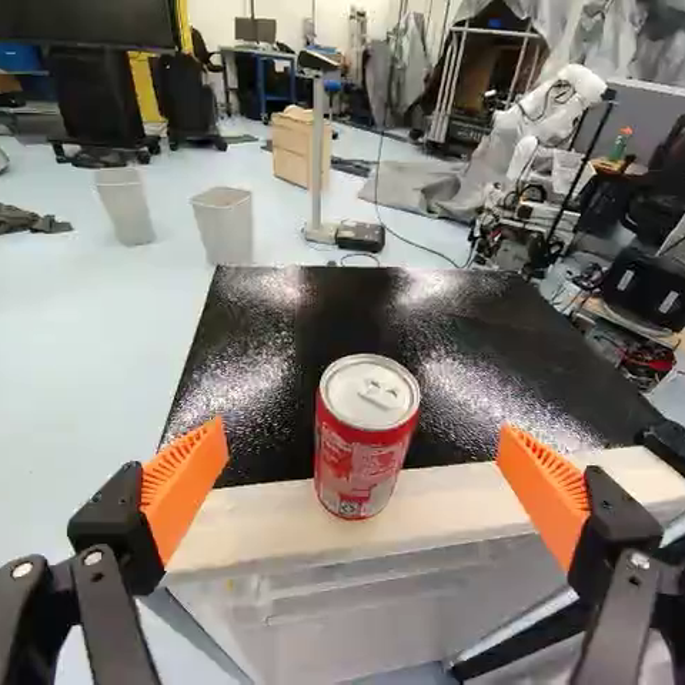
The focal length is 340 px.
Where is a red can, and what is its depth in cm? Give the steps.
Position in the image: (367, 407)
Edges: (316, 435), (410, 438)
Apparent span = sqrt((410 - 316)**2 + (438 - 435)**2) = 94 px
Physical span ~ 5.1 cm
Depth = focal length * physical span / apparent span = 340 * 5.1 / 94 = 18.4 cm
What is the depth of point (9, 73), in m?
3.428
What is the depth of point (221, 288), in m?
0.454
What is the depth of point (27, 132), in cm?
394.9
